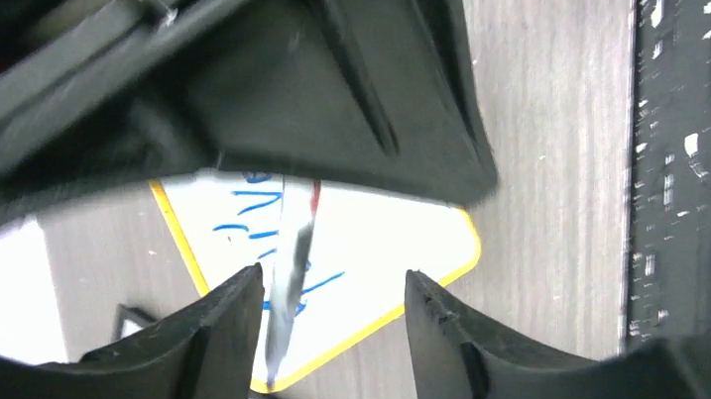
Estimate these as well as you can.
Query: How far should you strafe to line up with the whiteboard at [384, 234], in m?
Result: 0.036 meters to the right
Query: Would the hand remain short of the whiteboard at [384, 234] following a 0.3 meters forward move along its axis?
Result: no
